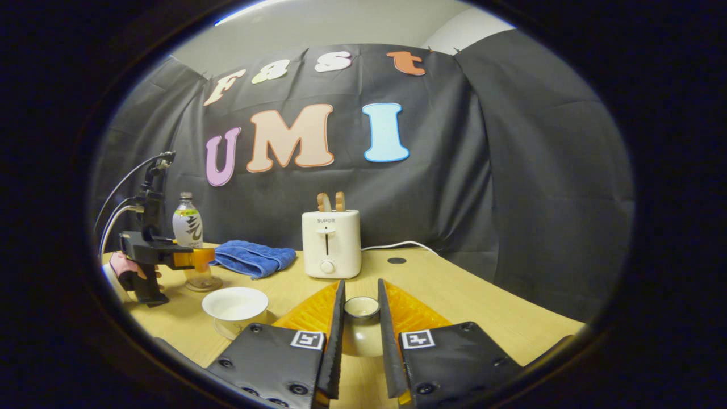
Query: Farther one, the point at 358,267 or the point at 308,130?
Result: point at 308,130
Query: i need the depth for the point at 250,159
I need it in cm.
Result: 68.1
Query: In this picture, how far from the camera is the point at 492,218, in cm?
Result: 62.0
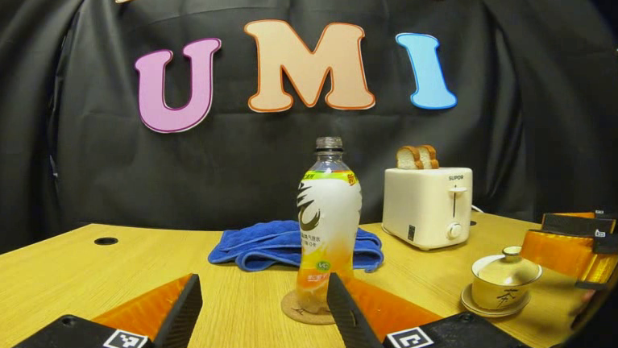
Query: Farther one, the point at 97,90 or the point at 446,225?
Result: point at 97,90
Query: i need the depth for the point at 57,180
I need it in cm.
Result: 45.7
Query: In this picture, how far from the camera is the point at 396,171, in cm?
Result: 57.1
